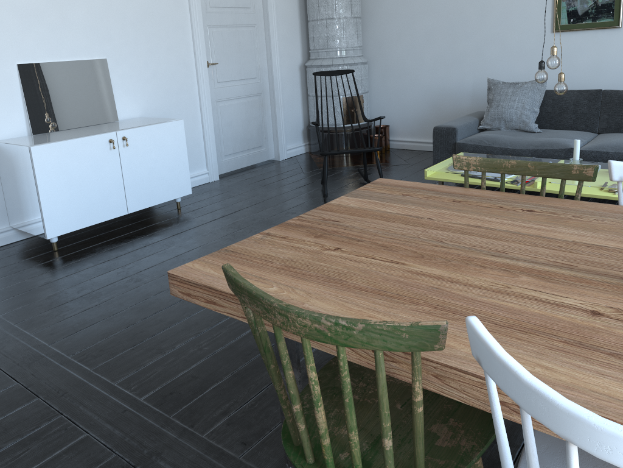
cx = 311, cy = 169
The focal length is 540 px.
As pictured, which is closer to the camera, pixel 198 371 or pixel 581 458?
pixel 581 458

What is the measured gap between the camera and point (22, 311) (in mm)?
2753

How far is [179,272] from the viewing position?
1.30m

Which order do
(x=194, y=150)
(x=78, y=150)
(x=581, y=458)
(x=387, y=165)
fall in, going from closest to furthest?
(x=581, y=458) → (x=78, y=150) → (x=194, y=150) → (x=387, y=165)

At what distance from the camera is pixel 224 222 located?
13.1 feet

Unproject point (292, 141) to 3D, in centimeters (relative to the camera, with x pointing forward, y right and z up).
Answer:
(622, -22, 34)

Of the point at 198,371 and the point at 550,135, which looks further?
the point at 550,135

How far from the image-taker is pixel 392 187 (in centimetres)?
194

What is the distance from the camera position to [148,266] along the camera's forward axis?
3238 mm

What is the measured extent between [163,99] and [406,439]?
4140 mm

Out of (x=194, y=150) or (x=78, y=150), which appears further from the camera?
(x=194, y=150)

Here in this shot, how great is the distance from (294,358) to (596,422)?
0.99 meters

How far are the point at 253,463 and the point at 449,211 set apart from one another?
3.21ft

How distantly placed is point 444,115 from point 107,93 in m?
3.45

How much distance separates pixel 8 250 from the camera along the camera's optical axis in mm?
3691

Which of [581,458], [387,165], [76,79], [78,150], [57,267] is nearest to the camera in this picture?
[581,458]

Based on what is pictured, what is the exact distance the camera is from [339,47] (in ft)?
19.2

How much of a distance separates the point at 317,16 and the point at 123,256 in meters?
3.52

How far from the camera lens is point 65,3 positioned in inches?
157

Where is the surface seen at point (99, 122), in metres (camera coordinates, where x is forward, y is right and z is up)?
(4.24, -1.68, 0.38)

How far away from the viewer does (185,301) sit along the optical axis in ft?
9.03

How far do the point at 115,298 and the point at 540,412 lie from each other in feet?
8.49

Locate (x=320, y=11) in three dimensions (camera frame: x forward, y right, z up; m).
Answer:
(5.81, 0.10, 1.72)
